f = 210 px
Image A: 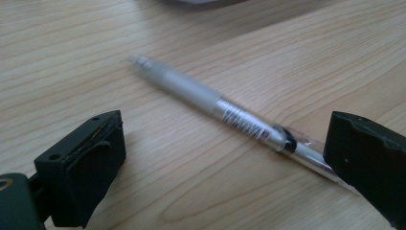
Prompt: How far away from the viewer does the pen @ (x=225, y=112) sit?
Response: 4.2 inches.

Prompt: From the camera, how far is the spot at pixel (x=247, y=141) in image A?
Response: 4.2 inches.

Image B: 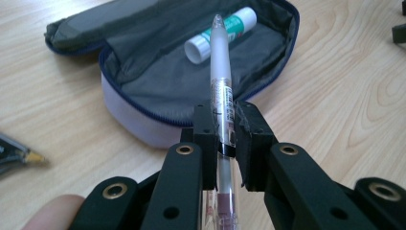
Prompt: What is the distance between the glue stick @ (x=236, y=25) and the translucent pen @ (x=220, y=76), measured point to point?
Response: 5.7 inches.

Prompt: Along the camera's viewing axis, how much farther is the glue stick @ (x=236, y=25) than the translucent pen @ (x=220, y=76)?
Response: 4.7 inches.

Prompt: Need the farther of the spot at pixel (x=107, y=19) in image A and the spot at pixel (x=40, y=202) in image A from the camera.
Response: The spot at pixel (x=107, y=19) in image A.

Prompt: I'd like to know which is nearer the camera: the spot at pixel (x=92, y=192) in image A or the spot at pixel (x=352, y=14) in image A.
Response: The spot at pixel (x=92, y=192) in image A.

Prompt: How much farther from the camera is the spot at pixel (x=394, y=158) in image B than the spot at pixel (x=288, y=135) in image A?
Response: 3.3 inches.

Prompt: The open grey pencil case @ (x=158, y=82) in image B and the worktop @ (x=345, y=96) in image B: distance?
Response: 7.9 inches.

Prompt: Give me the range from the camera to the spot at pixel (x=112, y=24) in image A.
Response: 5.0 inches.

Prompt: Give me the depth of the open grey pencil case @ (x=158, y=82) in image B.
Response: 7.8 inches.

